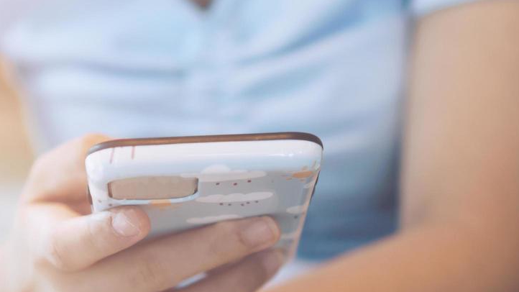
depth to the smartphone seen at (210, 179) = 43.9 centimetres.
